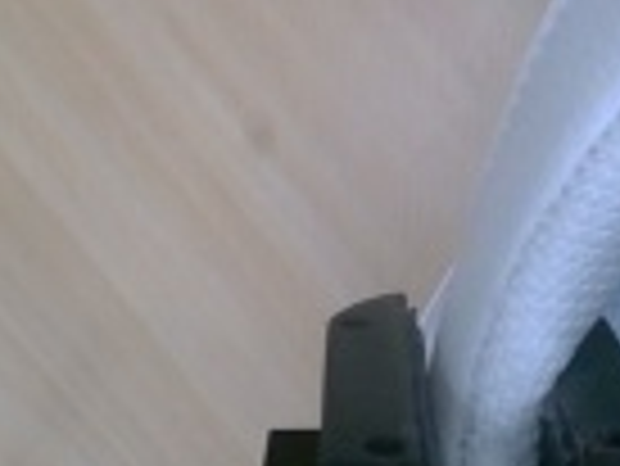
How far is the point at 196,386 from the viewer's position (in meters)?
0.197

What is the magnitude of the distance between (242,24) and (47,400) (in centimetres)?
8.6

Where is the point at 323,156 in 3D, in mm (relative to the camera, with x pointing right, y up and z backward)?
(3, 15, -200)

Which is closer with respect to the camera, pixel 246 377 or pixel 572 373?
pixel 572 373

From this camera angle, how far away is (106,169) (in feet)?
0.678

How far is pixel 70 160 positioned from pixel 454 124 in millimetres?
79

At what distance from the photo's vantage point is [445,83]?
198 mm

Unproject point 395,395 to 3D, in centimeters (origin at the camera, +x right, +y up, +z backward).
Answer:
(0.8, -1.5, -9.0)

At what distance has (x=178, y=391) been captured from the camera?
0.198 meters

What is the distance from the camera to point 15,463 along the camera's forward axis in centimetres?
20.1

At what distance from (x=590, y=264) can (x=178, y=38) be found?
139 millimetres

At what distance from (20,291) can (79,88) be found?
4.4 centimetres

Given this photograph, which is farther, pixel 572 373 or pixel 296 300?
pixel 296 300

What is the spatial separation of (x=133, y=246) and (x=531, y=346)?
12.9 centimetres

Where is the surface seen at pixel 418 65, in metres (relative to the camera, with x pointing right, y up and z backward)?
(0.022, 0.033, -0.199)

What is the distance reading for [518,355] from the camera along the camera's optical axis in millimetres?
88

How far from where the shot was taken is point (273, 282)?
19.8 centimetres

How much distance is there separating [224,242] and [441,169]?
0.046 meters

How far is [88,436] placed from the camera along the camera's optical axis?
19.9 centimetres

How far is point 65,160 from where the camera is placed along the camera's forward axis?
0.684 feet
